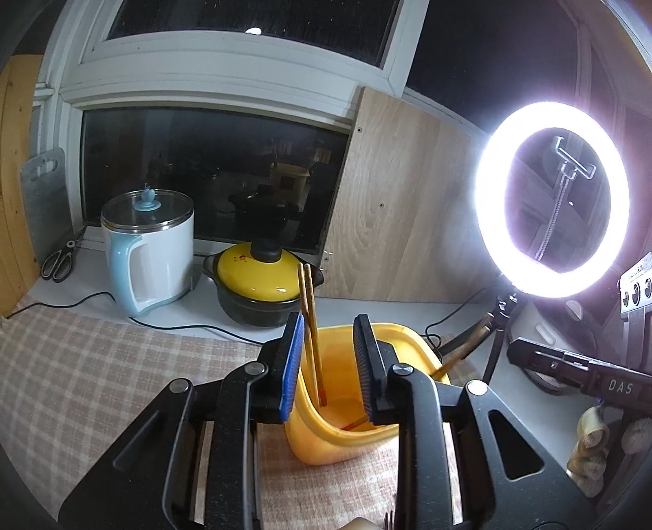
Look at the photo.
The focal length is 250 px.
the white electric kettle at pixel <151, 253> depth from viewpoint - 0.29 meters.
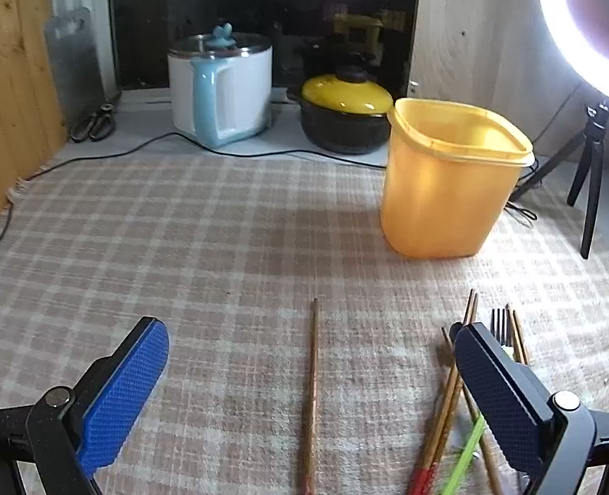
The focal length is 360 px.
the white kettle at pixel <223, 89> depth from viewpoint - 0.47 meters.
